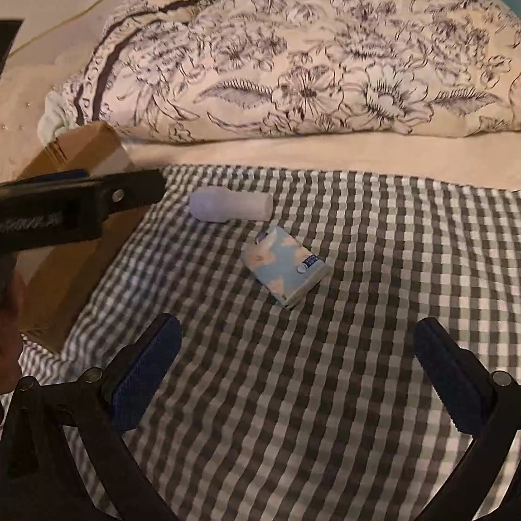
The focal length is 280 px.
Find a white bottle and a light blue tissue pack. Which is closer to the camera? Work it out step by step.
White bottle: pixel (231, 204), depth ≈ 31.3 cm
Light blue tissue pack: pixel (286, 267), depth ≈ 25.1 cm
Comparison: 25.1 < 31.3
Answer: light blue tissue pack
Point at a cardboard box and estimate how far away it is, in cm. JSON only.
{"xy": [86, 159], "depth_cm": 25.2}
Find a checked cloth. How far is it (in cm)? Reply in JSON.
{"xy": [389, 317], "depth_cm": 21.8}
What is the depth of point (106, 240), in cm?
30.4
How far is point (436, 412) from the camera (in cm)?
15.8
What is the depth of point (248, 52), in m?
0.371
